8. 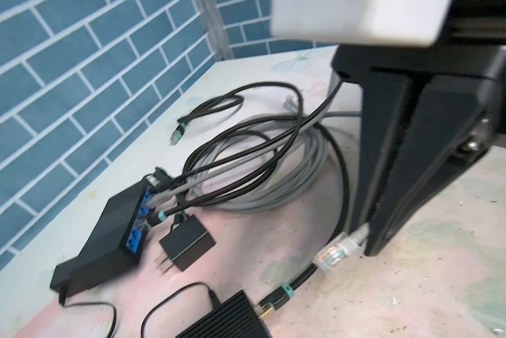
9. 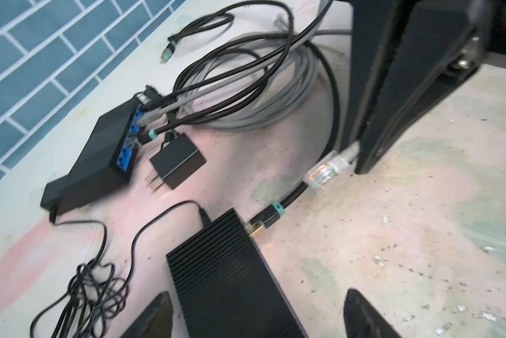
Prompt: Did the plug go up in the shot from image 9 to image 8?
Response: No

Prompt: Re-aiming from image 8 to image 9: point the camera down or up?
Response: Down

